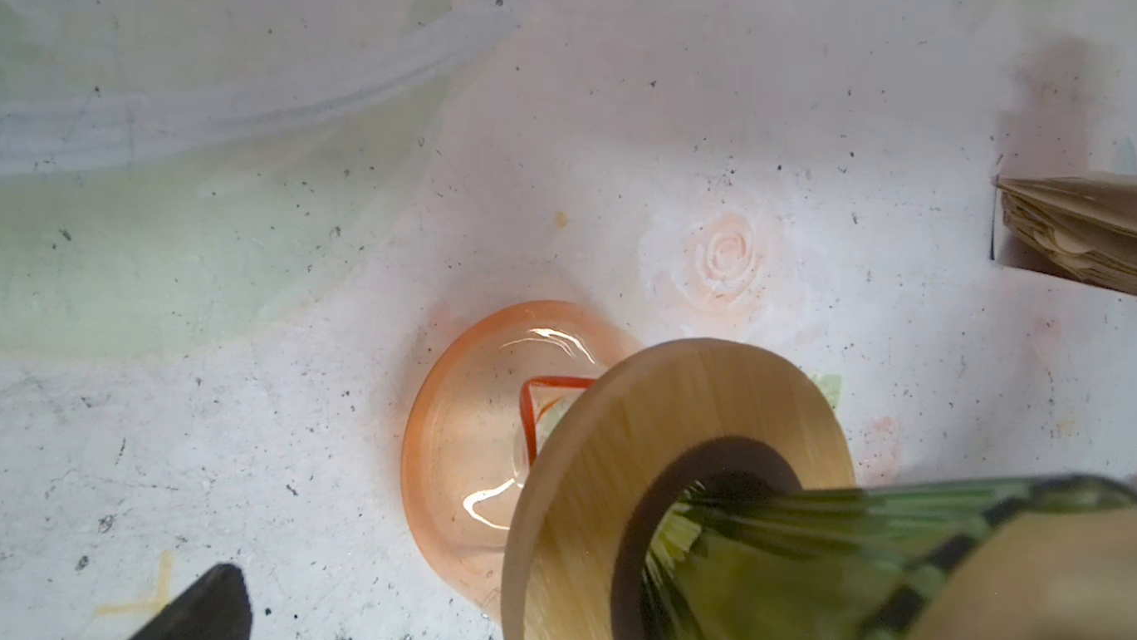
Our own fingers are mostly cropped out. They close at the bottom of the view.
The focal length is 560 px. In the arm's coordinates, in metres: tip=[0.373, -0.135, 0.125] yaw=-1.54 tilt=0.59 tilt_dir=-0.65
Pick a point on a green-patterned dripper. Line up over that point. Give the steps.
Green-patterned dripper: at (828, 548)
Going straight down, the gripper lands at: (392, 428)
Offset right in the picture: about 0.045 m
Offset up in the picture: about 0.010 m, ignoring height (the point only appears below the landing spot because of the viewpoint)
Picture right, in the arm's axes = (cos(yaw), sin(yaw)) = (cos(-1.54), sin(-1.54)) = (0.031, -1.000)
Picture up, in the arm's axes = (-sin(yaw), cos(yaw)) = (1.000, 0.031)
Move = offset right * picture right + offset up * picture up = 0.045 * (0.031, -1.000) + 0.010 * (1.000, 0.031) = (0.011, -0.045) m
Goal = tip + move = (0.373, -0.135) + (0.011, -0.045) = (0.384, -0.180) m
Length of the move = sqrt(0.011^2 + (-0.045)^2) = 0.046 m
Already lined up (within 0.02 m)? 0.046 >= 0.02, so no
